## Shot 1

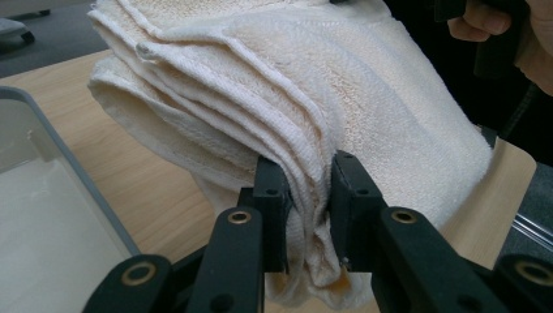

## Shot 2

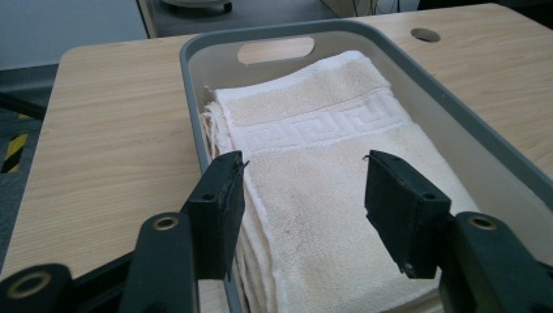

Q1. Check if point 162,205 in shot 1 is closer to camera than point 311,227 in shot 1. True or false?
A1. False

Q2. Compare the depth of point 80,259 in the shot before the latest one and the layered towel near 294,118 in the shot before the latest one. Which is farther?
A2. Looking at point 80,259 in the shot before the latest one and the layered towel near 294,118 in the shot before the latest one, the one further back is point 80,259 in the shot before the latest one.

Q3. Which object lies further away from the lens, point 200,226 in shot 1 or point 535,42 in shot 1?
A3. Depth comparison of point 200,226 in shot 1 and point 535,42 in shot 1: the farther is point 200,226 in shot 1.

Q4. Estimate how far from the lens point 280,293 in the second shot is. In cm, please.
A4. Relative to the camera, point 280,293 in the second shot sits at a depth of 14.9 centimeters.

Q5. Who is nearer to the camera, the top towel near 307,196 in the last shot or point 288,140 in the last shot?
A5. The nearer to the camera, of the top towel near 307,196 in the last shot and point 288,140 in the last shot, is the top towel near 307,196 in the last shot.

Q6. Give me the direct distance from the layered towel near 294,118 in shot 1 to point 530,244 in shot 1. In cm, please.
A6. The Euclidean distance from the layered towel near 294,118 in shot 1 to point 530,244 in shot 1 measures 133.0 centimeters.

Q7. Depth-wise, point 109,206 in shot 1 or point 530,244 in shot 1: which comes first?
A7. Comparing point 109,206 in shot 1 with point 530,244 in shot 1, the nearer to the camera is point 109,206 in shot 1.

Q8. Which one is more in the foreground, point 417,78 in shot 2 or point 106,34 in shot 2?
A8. Weighing point 417,78 in shot 2 against point 106,34 in shot 2 for camera distance, the nearer is point 417,78 in shot 2.

